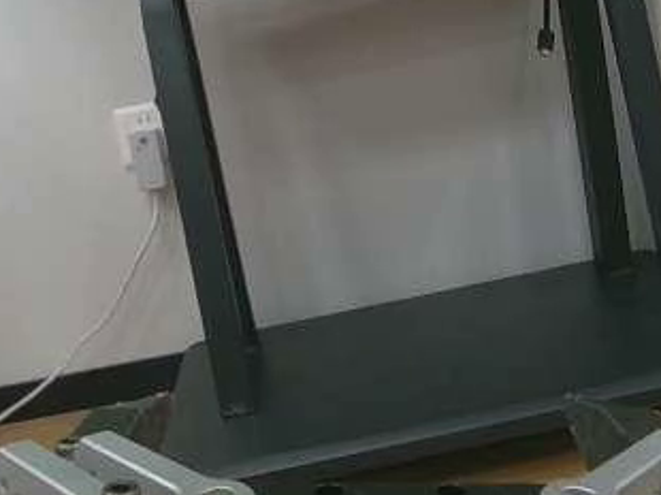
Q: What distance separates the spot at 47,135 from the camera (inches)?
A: 47.4in
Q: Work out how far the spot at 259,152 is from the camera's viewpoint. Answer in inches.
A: 48.0in
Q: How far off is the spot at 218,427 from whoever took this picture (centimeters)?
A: 91.7cm
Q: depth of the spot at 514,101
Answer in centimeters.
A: 121.5cm
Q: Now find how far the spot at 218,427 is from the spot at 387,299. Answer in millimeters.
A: 433mm
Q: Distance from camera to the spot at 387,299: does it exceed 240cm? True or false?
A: false
